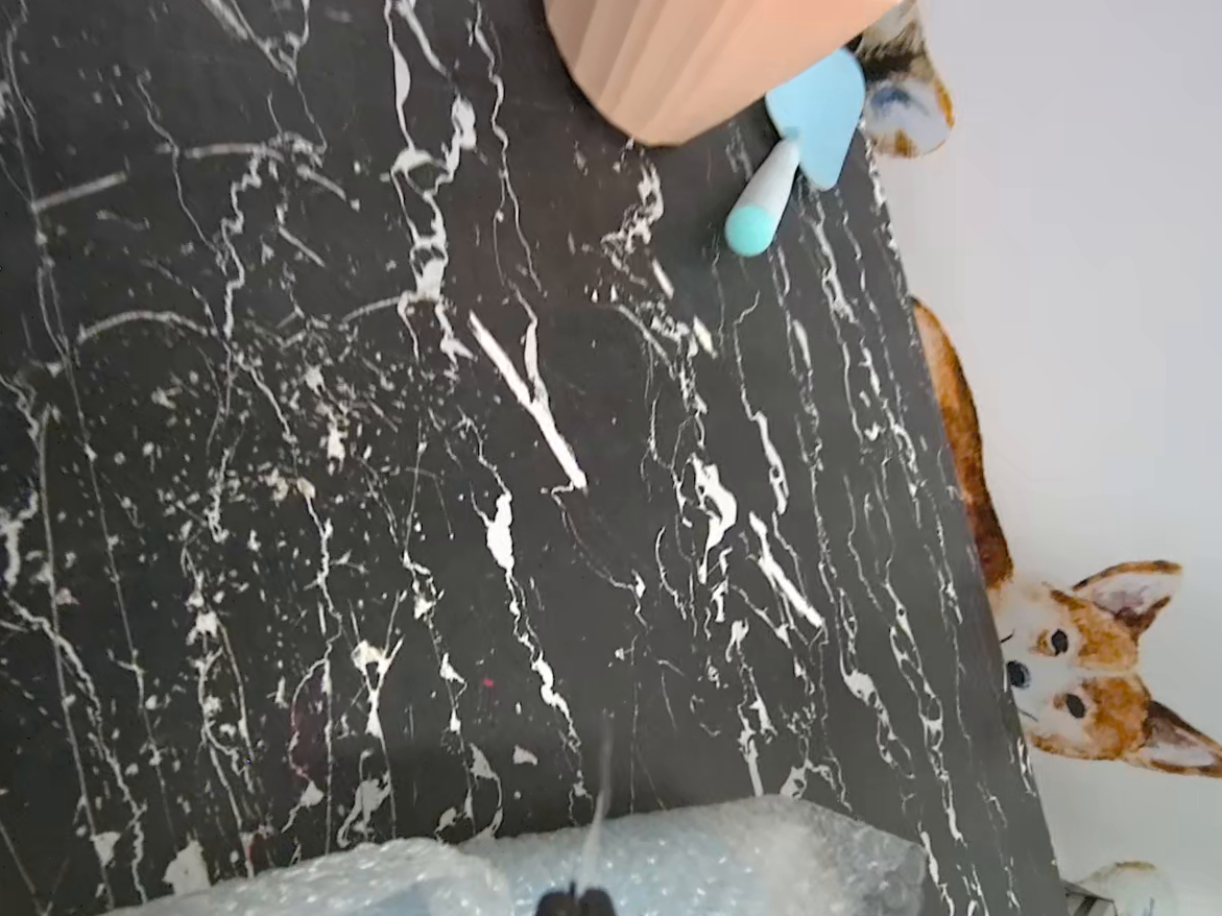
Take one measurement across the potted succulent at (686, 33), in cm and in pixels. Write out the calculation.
Actual size ≈ 13.3 cm
Edge pixels: (551, 33), (858, 33)
Size in the image = 858 − 551 = 307 px
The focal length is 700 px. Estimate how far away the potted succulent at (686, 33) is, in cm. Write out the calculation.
Distance = focal length × actual size / size in the image = 700 × 13.3 / 307 = 30.3 cm
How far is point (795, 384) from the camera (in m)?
0.403
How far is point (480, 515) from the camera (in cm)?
26.7
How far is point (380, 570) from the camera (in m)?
0.241
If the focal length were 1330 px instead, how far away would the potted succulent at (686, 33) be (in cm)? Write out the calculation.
Distance = focal length × actual size / size in the image = 1330 × 13.3 / 307 = 57.6 cm
